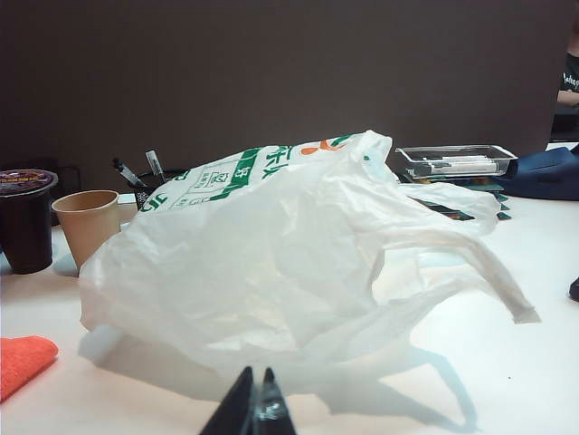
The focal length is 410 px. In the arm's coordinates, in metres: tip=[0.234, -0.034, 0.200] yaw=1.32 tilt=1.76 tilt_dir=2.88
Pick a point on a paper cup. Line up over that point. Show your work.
Paper cup: at (87, 227)
Where the gripper would land: below the image
Offset right in the image ≈ -0.242 m
Offset up in the image ≈ 0.367 m
Image right, in the arm's axes = (cos(yaw), sin(yaw)) = (cos(1.32), sin(1.32)) = (0.248, 0.969)
Image up, in the arm's axes = (-sin(yaw), cos(yaw)) = (-0.969, 0.248)
Move = offset right × image right + offset up × image up = -0.242 × (0.248, 0.969) + 0.367 × (-0.969, 0.248) = (-0.416, -0.143) m
Goal = tip + move = (0.234, -0.034) + (-0.416, -0.143) = (-0.182, -0.177) m
Distance to move = √((-0.416)² + (-0.143)²) = 0.440 m
Lined up to begin with (within 0.02 m)? 0.440 ≥ 0.02, so no
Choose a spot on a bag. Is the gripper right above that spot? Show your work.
Bag: at (289, 263)
Where the gripper would land: below the image
Offset right in the image ≈ -0.003 m
Offset up in the image ≈ 0.208 m
Image right, in the arm's axes = (cos(yaw), sin(yaw)) = (cos(1.32), sin(1.32)) = (0.248, 0.969)
Image up, in the arm's axes = (-sin(yaw), cos(yaw)) = (-0.969, 0.248)
Move = offset right × image right + offset up × image up = -0.003 × (0.248, 0.969) + 0.208 × (-0.969, 0.248) = (-0.202, 0.049) m
Goal = tip + move = (0.234, -0.034) + (-0.202, 0.049) = (0.032, 0.015) m
Distance to move = √((-0.202)² + 0.049²) = 0.208 m
Lined up (within 0.02 m)? 0.208 ≥ 0.02, so no
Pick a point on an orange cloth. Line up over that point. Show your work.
Orange cloth: at (23, 362)
Where the gripper would land: below the image
Offset right in the image ≈ -0.232 m
Offset up in the image ≈ 0.208 m
Image right, in the arm's axes = (cos(yaw), sin(yaw)) = (cos(1.32), sin(1.32)) = (0.248, 0.969)
Image up, in the arm's axes = (-sin(yaw), cos(yaw)) = (-0.969, 0.248)
Move = offset right × image right + offset up × image up = -0.232 × (0.248, 0.969) + 0.208 × (-0.969, 0.248) = (-0.259, -0.173) m
Goal = tip + move = (0.234, -0.034) + (-0.259, -0.173) = (-0.025, -0.207) m
Distance to move = √((-0.259)² + (-0.173)²) = 0.311 m
Lined up to begin with (within 0.02 m)? 0.311 ≥ 0.02, so no
